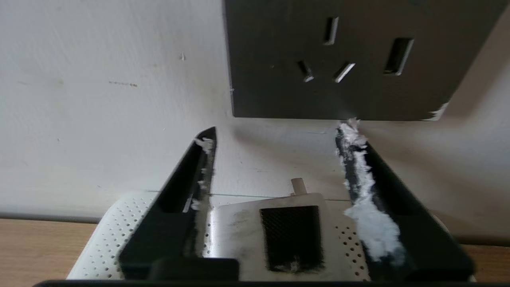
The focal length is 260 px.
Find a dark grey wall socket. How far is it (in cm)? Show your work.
Position in the image: (335, 59)
Endpoints: (229, 60), (473, 60)
Size in pixels = 473 - 229 = 244 px
Real size: about 8.4 cm
Distance from the camera = focal length * real size / size in pixels = 260 * 8.4 / 244 = 9.0 cm
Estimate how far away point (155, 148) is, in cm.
14.0
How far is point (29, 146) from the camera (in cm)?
14.5
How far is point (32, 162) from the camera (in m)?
0.155
